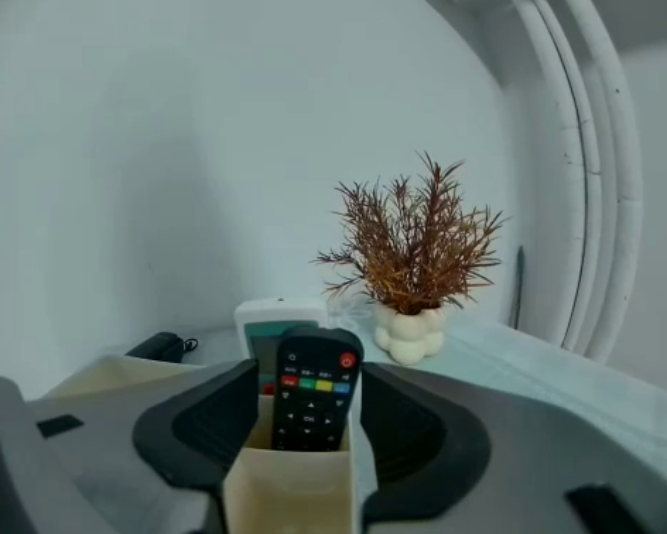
Seen from the camera, the black remote control @ (313, 418) lies at a depth of 10.8 centimeters.
The estimated distance from the white remote @ (266, 318) to the point at (156, 317) is 44.7 centimeters.
Between the white remote @ (266, 318) and the point at (246, 271), the one lying at greater depth is the point at (246, 271).
The point at (125, 377) is at a depth of 14.5 centimeters.
From the viewpoint of this photo, the point at (156, 317) is 38.0 centimeters away.
Between the black remote control @ (313, 418) and the point at (320, 314), the distance is 6.1 centimeters.
In terms of distance to the camera, between the point at (315, 319) and the point at (506, 253) the larger belongs to the point at (506, 253).
Weighing the point at (413, 208) against the point at (320, 314) for camera distance, the nearer is the point at (320, 314).
